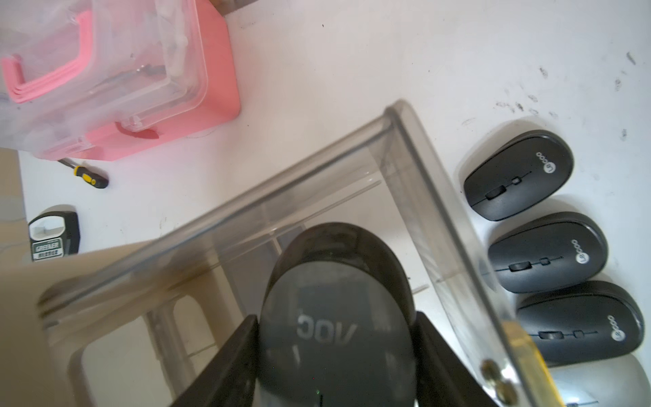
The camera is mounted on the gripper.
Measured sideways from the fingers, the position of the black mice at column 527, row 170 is 7.1 in right.
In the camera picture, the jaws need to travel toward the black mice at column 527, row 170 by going up.
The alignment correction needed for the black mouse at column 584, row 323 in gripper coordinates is 8.8 in right and 3.6 in down.
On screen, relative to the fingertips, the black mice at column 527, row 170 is higher.
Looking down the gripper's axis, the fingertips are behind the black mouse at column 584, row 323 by 2.9 in.
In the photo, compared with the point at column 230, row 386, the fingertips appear higher.
